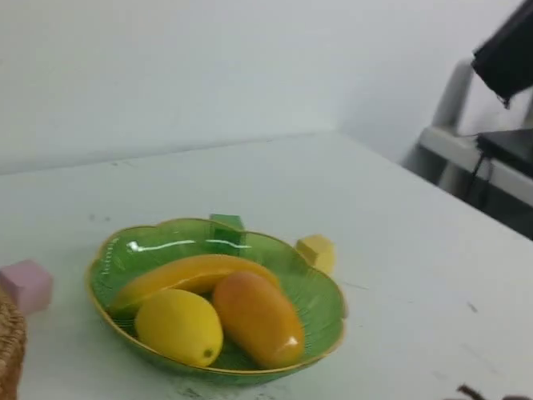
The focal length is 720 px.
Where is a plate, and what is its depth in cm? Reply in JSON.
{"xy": [140, 248], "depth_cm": 73.9}
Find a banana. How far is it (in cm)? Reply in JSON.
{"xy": [193, 274], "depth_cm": 67.8}
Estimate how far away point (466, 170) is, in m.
1.32
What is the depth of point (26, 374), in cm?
57.9
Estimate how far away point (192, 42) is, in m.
0.94
